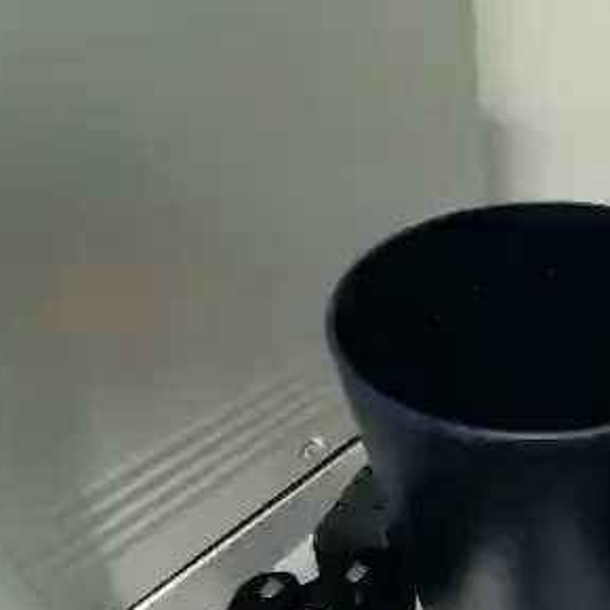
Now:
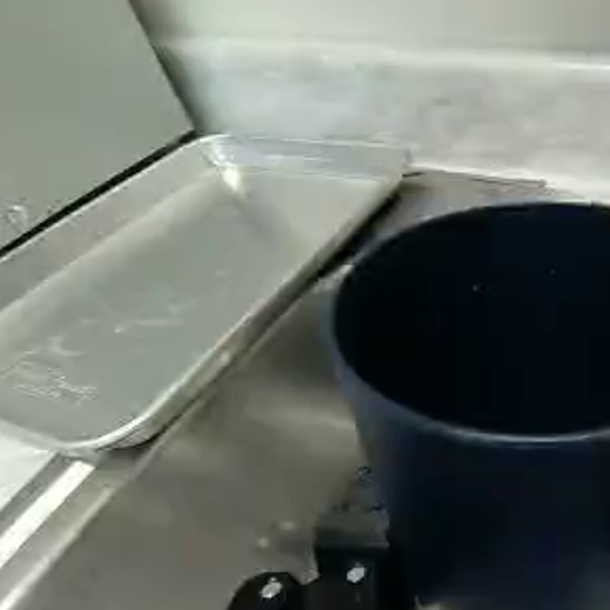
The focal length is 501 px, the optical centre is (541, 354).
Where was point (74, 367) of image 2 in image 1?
out of view
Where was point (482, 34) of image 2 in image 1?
out of view
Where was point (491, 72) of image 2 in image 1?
out of view
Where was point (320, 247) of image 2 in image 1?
out of view
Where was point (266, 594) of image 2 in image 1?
on the gripper
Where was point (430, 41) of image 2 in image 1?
out of view
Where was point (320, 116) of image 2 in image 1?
out of view
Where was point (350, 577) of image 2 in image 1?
on the gripper
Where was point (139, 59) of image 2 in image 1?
hidden
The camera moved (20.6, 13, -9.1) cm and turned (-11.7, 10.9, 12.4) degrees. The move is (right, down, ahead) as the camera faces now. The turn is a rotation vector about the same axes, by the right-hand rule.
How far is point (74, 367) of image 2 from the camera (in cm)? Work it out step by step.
Same point in image 1: out of view, so can't triangulate
Estimated depth ≈ 30.3 cm
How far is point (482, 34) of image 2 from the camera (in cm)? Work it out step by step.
Same point in image 1: out of view, so can't triangulate
Estimated depth ≈ 40.2 cm
